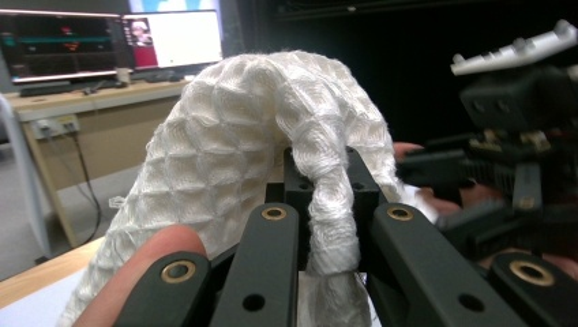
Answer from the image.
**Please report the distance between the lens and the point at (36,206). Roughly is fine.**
147 cm

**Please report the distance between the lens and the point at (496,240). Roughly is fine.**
13 cm

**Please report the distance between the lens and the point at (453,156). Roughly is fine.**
20 cm

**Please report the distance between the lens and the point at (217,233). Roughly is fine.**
13 cm

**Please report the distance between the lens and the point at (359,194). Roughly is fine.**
8 cm

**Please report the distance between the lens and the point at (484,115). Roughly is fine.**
18 cm

